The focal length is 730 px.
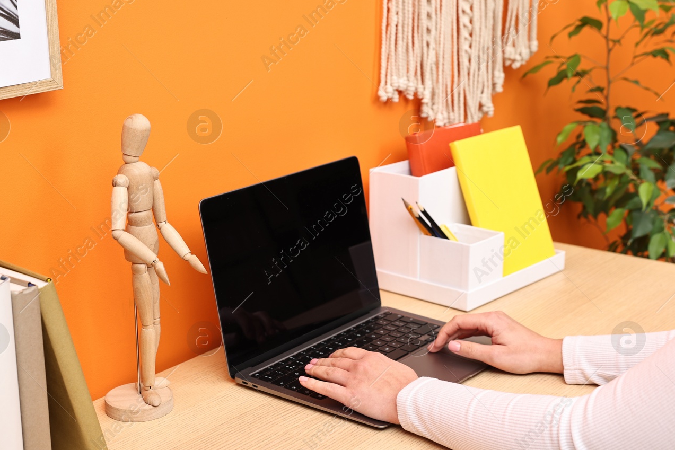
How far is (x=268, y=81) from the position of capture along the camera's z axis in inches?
48.9

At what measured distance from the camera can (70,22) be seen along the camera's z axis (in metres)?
0.94

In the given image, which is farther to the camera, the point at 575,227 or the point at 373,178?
the point at 575,227

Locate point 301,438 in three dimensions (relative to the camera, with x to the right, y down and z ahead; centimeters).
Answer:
(-4, 27, 91)

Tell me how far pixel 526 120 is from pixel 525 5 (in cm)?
31

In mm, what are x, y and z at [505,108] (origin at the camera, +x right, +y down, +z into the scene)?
(422, -292, 1852)

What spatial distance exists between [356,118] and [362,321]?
425 millimetres

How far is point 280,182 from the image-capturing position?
1.15 metres

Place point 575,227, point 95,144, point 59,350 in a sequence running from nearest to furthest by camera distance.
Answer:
point 59,350 < point 95,144 < point 575,227

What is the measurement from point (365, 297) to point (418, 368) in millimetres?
244

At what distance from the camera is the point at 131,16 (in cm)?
101

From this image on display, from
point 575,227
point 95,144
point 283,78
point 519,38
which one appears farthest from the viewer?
point 575,227

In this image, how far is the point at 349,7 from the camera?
1376 mm

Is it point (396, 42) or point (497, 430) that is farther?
point (396, 42)

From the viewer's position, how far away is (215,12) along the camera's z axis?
3.70ft

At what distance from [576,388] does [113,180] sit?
69cm

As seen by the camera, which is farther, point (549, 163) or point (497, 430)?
point (549, 163)

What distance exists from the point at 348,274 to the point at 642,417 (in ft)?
2.00

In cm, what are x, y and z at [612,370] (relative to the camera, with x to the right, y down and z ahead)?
(39, 21, 104)

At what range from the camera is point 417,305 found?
4.43 ft

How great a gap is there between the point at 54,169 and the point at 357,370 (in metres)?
0.49

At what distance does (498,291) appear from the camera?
1377mm

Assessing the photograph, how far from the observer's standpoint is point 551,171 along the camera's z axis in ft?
6.79
